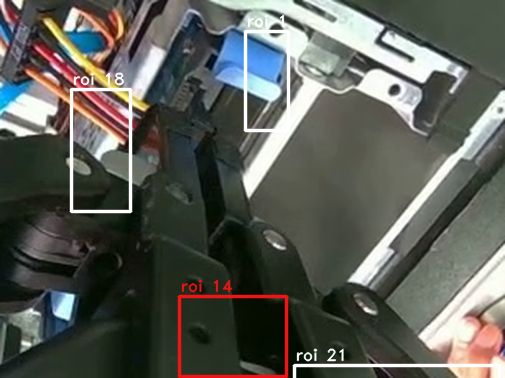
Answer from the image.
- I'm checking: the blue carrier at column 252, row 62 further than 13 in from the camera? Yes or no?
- No.
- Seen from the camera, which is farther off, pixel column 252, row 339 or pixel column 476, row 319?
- Looking at pixel column 252, row 339 and pixel column 476, row 319, the one further back is pixel column 476, row 319.
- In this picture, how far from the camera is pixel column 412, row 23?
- Pixel column 412, row 23 has a depth from the camera of 5.8 in.
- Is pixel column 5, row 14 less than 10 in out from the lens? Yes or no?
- Yes.
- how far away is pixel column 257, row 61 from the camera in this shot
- The camera sees pixel column 257, row 61 at a depth of 6.4 in.
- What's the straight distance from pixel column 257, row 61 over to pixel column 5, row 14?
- The segment joining pixel column 257, row 61 and pixel column 5, row 14 has a length of 2.6 in.
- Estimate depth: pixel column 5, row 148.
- Measured from the camera, pixel column 5, row 148 is 3.9 in away.
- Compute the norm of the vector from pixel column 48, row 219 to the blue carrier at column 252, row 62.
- Going straight from pixel column 48, row 219 to the blue carrier at column 252, row 62 covers 3.0 in.
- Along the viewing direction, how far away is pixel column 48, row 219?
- The camera's distance to pixel column 48, row 219 comes out to 4.0 in.
